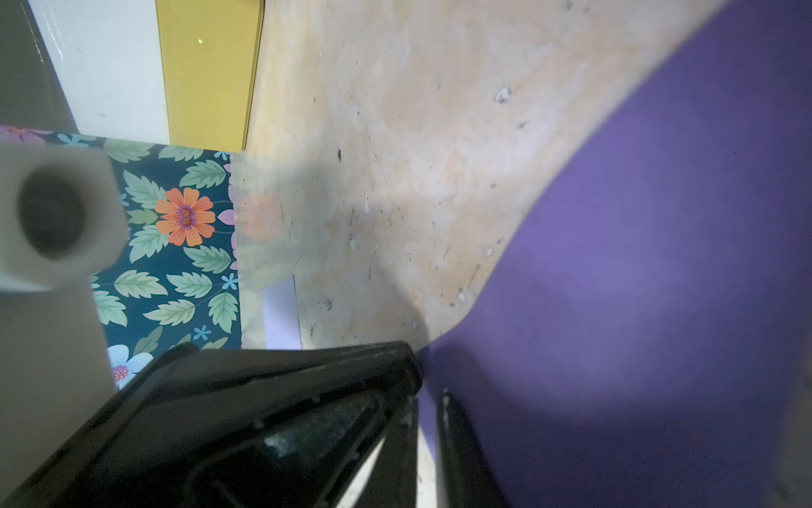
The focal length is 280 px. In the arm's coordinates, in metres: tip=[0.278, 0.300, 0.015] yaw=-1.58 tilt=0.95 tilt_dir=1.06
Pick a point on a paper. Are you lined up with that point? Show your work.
Paper: pixel (637, 285)
Where the gripper would land, going straight down: (436, 401)
Error right in the image ≈ 0.055 m
Error up in the image ≈ 0.047 m
Image right, in the arm's axes = (cos(yaw), sin(yaw)) = (cos(-1.58), sin(-1.58)) = (-0.009, -1.000)
Image up, in the arm's axes = (-sin(yaw), cos(yaw)) = (1.000, -0.009)
Move = error right × image right + error up × image up = 0.055 × (-0.009, -1.000) + 0.047 × (1.000, -0.009) = (0.047, -0.055) m
New position = tip + move = (0.278, 0.300) + (0.047, -0.055) = (0.325, 0.245) m
Distance to move = √(0.047² + (-0.055)²) = 0.072 m
Lined up (within 0.02 m)? 0.072 ≥ 0.02, so no
